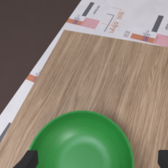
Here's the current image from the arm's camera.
the bowl seen at (81, 162) depth: 269mm.
camera range to the spot at pixel (71, 25): 425mm.
nearer to lens (the spot at pixel (19, 151) / the spot at pixel (27, 70)): The spot at pixel (19, 151).
the spot at pixel (93, 66) camera range: 356mm.
